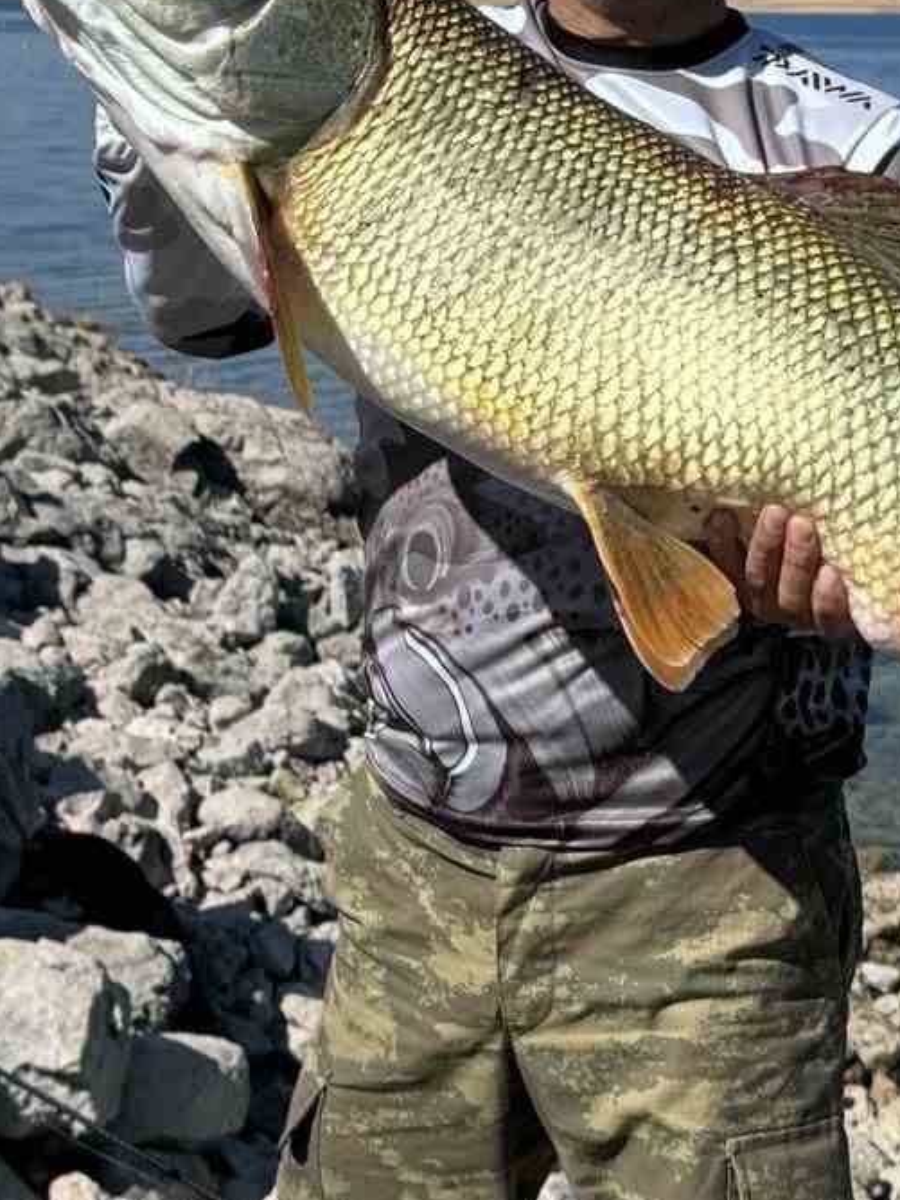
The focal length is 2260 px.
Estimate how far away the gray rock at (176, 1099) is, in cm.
502.7
